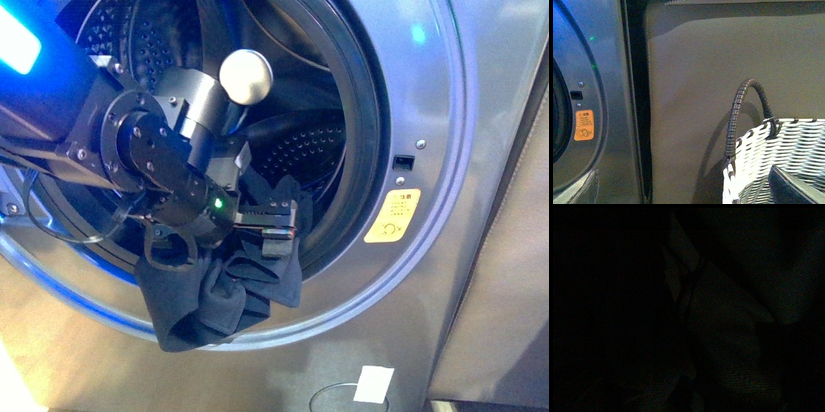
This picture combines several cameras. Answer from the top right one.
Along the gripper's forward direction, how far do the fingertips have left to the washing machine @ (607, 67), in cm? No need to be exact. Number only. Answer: 21
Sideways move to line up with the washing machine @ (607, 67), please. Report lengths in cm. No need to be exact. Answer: left: 8
